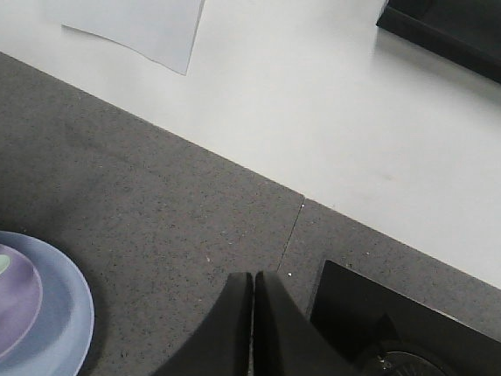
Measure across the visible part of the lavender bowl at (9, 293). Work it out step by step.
Physical span ≈ 9.9 cm
Opposite edges: (9, 247), (9, 350)
Apparent span = 350 − 247 = 103 px
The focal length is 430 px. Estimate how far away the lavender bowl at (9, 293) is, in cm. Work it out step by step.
Depth = focal length × physical span ÷ apparent span = 430 × 9.9 ÷ 103 = 41.3 cm
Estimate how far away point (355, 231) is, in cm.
67.5
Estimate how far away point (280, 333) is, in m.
0.083
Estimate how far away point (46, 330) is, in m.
0.442
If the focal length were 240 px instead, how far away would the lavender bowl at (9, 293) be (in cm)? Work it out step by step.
Depth = focal length × physical span ÷ apparent span = 240 × 9.9 ÷ 103 = 23.1 cm
